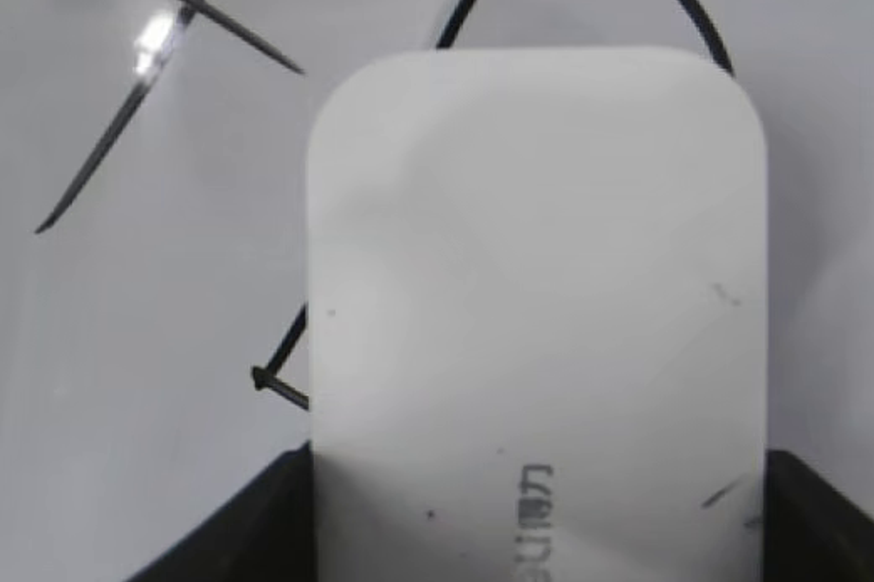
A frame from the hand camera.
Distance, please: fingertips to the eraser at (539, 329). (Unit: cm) ~3.0 cm.
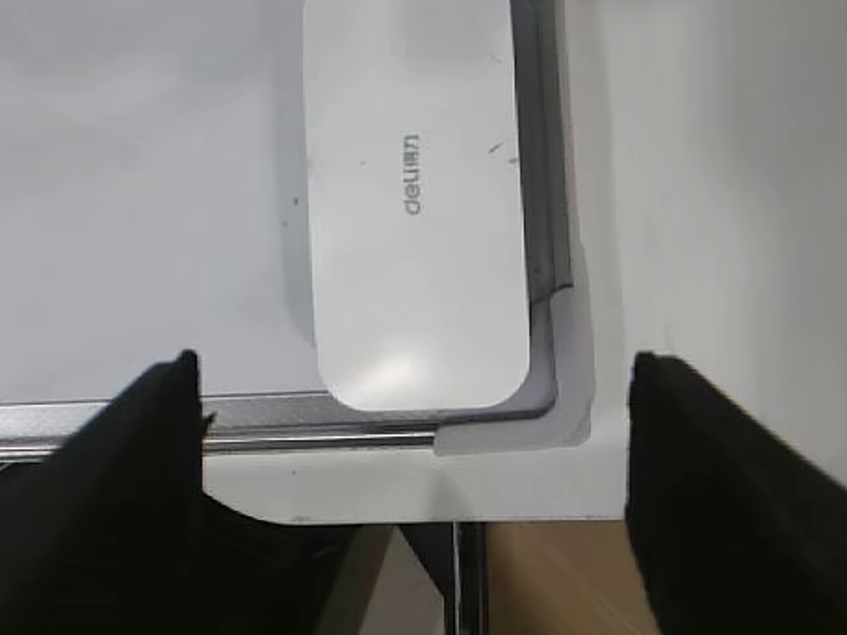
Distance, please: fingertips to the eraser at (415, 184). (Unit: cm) ~15.0 cm.
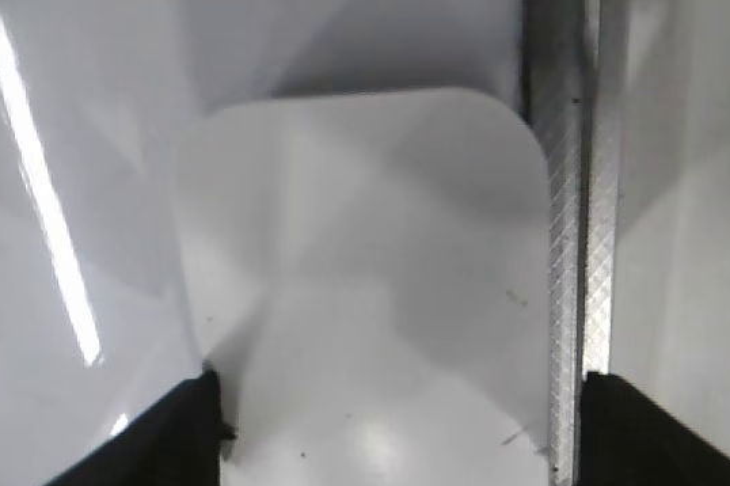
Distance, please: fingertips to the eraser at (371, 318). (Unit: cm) ~1.9 cm.
